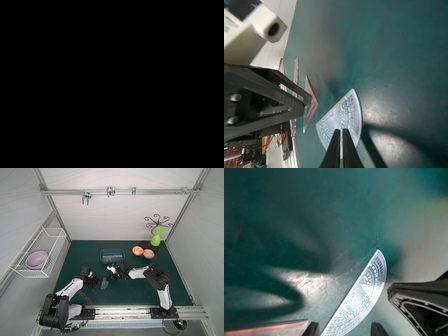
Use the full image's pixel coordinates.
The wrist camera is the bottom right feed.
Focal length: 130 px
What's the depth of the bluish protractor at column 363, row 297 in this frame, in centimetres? Approximately 14.0 cm
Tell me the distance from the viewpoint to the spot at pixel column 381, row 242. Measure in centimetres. Approximately 12.2 cm
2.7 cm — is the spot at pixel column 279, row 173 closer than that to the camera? Nope
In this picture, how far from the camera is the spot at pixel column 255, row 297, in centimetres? Approximately 8.1 cm
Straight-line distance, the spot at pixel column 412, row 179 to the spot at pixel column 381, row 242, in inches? Approximately 2.3 in
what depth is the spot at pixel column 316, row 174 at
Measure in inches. Approximately 2.9 in
